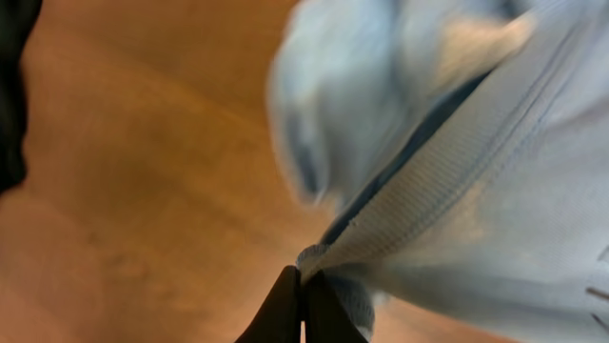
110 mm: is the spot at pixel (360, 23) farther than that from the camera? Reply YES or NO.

YES.

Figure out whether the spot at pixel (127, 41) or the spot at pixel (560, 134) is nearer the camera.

The spot at pixel (560, 134).

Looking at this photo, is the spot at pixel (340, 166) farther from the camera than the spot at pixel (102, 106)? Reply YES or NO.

NO.

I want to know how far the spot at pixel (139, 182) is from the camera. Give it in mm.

261 mm.

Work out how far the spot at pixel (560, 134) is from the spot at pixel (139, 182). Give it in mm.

291 mm.

